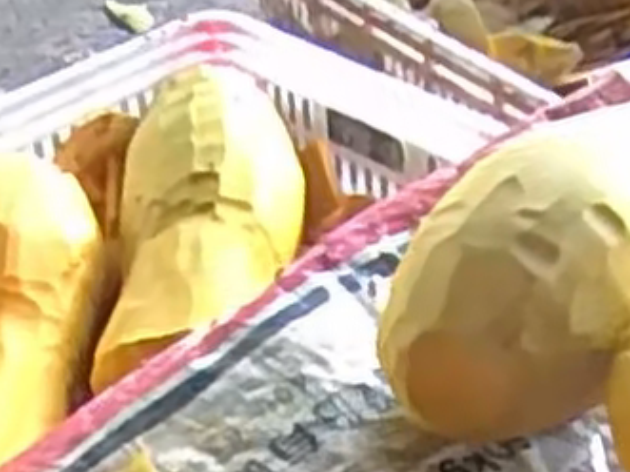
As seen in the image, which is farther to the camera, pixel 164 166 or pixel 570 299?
pixel 164 166

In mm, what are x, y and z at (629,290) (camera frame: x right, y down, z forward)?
(132, 23, 580)

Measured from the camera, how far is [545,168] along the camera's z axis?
0.59 meters

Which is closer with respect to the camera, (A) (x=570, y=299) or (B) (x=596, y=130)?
(A) (x=570, y=299)

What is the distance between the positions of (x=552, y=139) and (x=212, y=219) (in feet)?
0.85

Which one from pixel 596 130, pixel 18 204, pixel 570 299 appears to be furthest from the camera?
pixel 18 204

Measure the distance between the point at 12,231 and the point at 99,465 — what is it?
238 millimetres

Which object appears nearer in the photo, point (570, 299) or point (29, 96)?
point (570, 299)

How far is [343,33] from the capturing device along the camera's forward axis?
110.4 centimetres

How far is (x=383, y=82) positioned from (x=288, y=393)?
380mm

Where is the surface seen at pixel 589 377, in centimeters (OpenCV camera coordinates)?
(11.2, 5.8, 56.6)

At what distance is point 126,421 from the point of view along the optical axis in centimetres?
64.1

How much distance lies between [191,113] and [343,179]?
141 millimetres

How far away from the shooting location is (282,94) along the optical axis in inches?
39.96

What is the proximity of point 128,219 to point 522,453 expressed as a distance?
0.34m

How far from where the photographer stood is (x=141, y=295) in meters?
0.78

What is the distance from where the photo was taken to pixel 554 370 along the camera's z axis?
1.851ft

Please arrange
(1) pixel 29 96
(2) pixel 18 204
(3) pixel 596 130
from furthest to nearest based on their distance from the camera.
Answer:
(1) pixel 29 96 → (2) pixel 18 204 → (3) pixel 596 130

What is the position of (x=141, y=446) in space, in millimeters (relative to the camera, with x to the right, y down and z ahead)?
(-78, 94, 625)

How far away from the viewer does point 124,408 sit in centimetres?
64.8

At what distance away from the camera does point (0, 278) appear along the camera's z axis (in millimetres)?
787

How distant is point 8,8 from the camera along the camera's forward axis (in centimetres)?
167.3

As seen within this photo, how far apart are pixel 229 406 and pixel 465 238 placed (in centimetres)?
14.1
